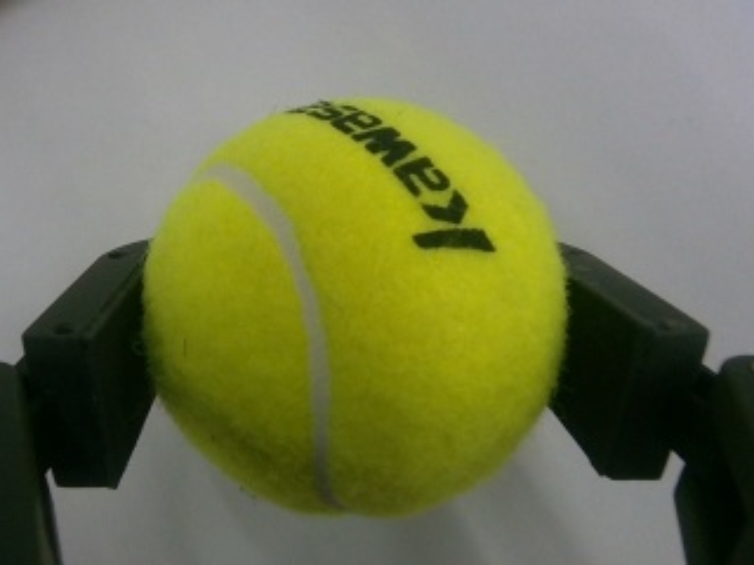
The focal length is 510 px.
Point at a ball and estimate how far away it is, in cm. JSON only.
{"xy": [356, 302], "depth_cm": 6.4}
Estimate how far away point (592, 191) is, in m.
0.134
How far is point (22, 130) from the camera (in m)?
0.139
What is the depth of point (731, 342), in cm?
12.7
